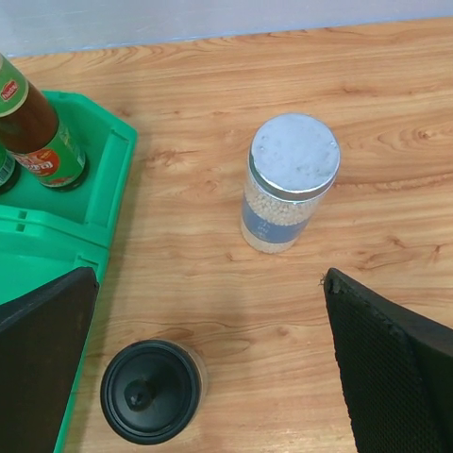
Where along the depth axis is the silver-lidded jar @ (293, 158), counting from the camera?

~25.4 cm

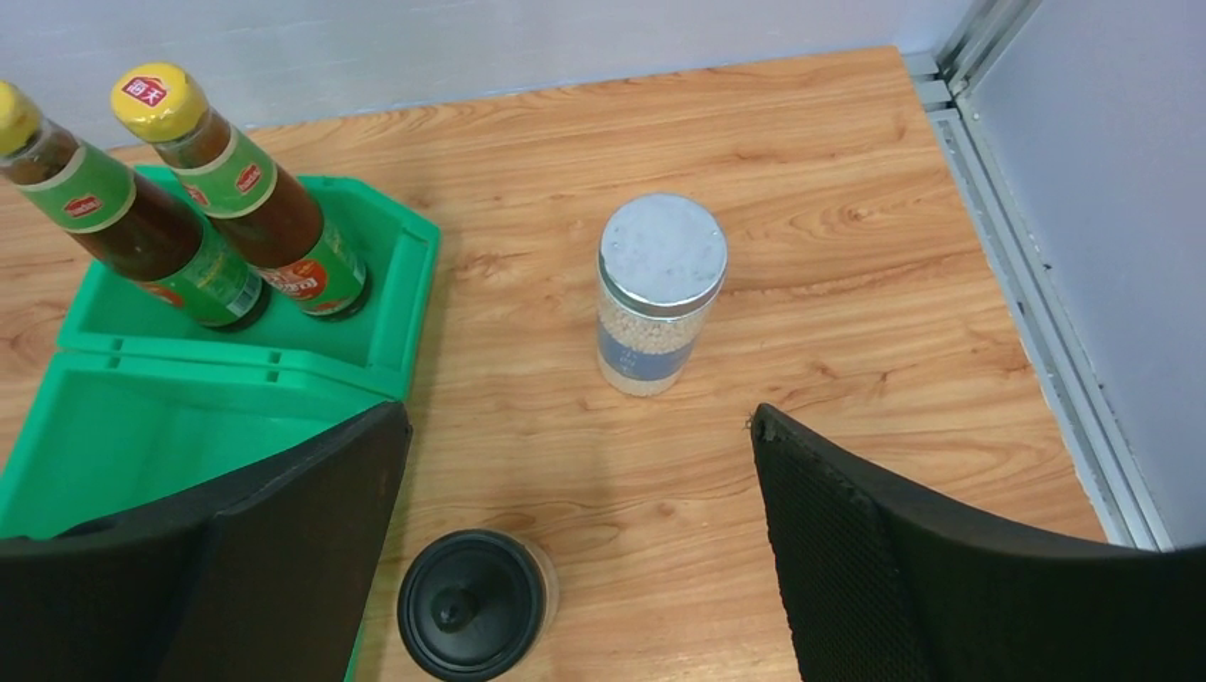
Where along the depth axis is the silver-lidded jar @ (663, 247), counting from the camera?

~27.0 cm

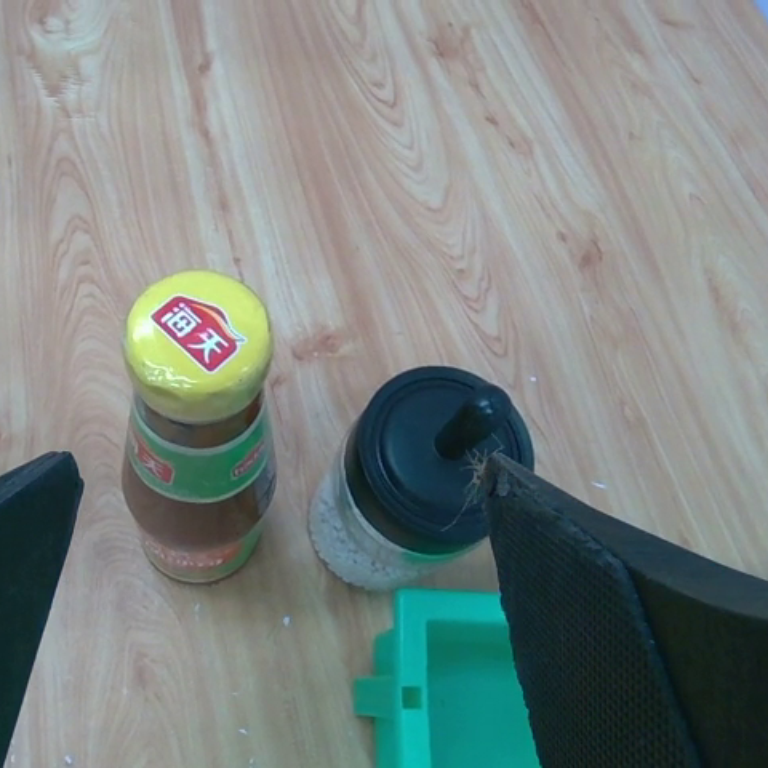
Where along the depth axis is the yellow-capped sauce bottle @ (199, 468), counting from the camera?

~17.8 cm

